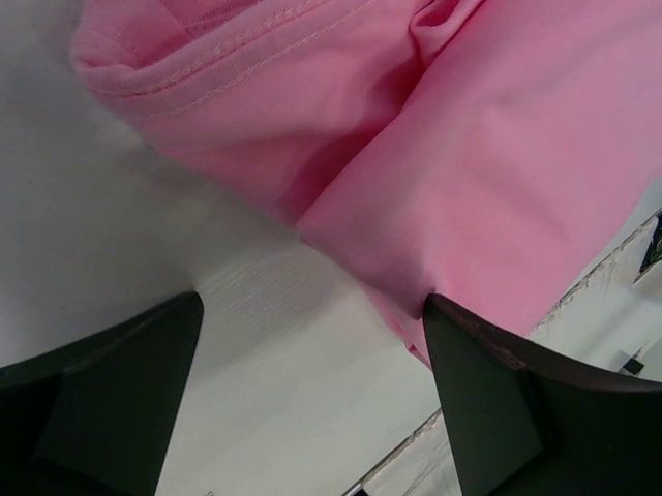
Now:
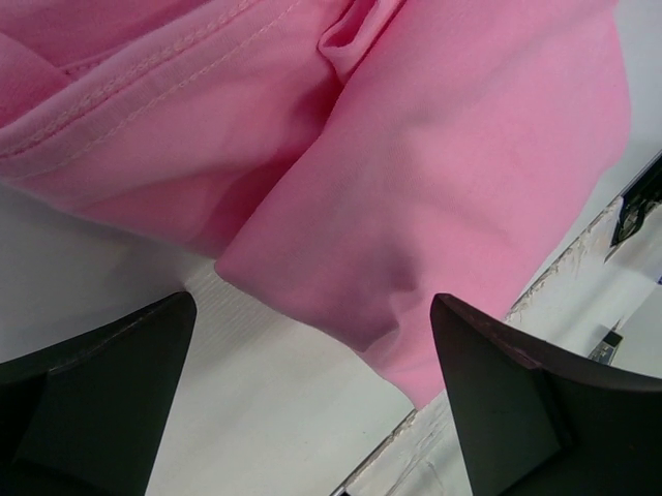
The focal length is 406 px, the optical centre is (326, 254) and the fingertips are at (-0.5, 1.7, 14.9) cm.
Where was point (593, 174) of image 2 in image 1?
[640, 182]
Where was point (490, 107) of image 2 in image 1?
[559, 99]
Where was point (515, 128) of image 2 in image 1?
[580, 122]
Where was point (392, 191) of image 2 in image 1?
[464, 168]
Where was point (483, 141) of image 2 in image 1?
[548, 131]
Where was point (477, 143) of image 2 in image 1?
[543, 132]
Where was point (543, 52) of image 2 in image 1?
[613, 49]
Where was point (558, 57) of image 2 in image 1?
[624, 57]
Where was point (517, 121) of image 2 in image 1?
[580, 116]
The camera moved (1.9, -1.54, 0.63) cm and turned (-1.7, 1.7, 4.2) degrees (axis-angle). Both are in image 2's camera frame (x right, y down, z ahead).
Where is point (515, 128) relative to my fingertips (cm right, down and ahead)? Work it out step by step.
Same point in image 1: (580, 122)
Lens distortion: small
Corrected for the turn = (580, 122) rotated by (1.7, -1.7, -4.2) degrees = (556, 93)
Disparity in x = 556 - 515 = 41 px
Pixels from centre = 556 - 326 = 230 px
Depth = (focal length * move right - pixels from centre * move ahead) / disparity = (406 * 1.9 - 230 * 0.63) / 41 = (771.4 - 144.9) / 41 = 626.5 / 41 = 15.3 cm
Right of the camera = (x - centre x) * depth / focal length = (515 - 326) * 15.3 / 406 = 7.1 cm
Down from the camera = (y - centre y) * depth / focal length = (128 - 254) * 15.3 / 406 = -4.7 cm
Offset = (right, down, depth) - fingertips = (7.1, -4.7, 15.3) - (-0.5, 1.7, 14.9) = (7.6, -6.4, 0.4) cm
Between the fingers? no
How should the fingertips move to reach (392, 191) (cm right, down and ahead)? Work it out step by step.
Same point in image 1: (464, 168)
Lens distortion: small
Corrected for the turn = (464, 168) rotated by (1.7, -1.7, -4.2) degrees = (445, 147)
Disparity in x = 445 - 392 = 53 px
Pixels from centre = 445 - 326 = 119 px
Depth = (focal length * move right - pixels from centre * move ahead) / disparity = (406 * 1.9 - 119 * 0.63) / 53 = (771.4 - 74.97) / 53 = 696.43 / 53 = 13.1 cm
Right of the camera = (x - centre x) * depth / focal length = (392 - 326) * 13.1 / 406 = 2.1 cm
Down from the camera = (y - centre y) * depth / focal length = (191 - 254) * 13.1 / 406 = -2.0 cm
Offset = (right, down, depth) - fingertips = (2.1, -2.0, 13.1) - (-0.5, 1.7, 14.9) = (2.6, -3.7, -1.8) cm
Between the fingers? no
